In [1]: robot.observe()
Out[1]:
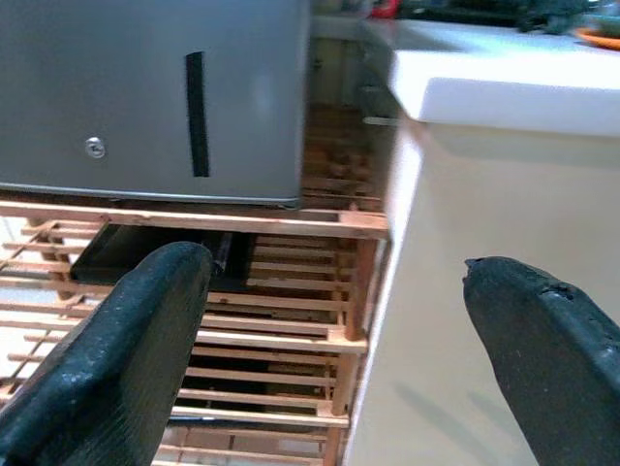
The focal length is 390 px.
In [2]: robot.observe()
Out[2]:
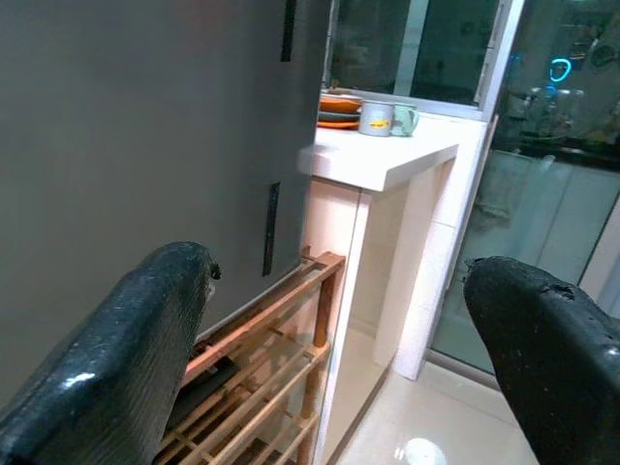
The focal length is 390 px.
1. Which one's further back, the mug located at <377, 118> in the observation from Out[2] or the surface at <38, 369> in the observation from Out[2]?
The mug located at <377, 118> in the observation from Out[2]
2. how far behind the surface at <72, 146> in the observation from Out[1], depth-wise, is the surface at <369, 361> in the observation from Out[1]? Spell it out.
Five inches
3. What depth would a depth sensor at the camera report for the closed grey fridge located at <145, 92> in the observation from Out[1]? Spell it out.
Fourteen inches
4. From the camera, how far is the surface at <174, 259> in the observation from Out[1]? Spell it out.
Three inches
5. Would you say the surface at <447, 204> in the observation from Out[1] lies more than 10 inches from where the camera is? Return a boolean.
True
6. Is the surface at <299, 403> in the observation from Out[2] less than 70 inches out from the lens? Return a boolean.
True
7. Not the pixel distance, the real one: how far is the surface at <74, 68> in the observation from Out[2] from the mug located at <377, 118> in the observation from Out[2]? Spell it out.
Thirty-one inches
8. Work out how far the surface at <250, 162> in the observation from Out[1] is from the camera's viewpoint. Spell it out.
Fifteen inches
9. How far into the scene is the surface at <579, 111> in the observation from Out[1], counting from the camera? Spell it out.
Twelve inches
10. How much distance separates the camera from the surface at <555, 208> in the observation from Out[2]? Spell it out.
Forty-three inches
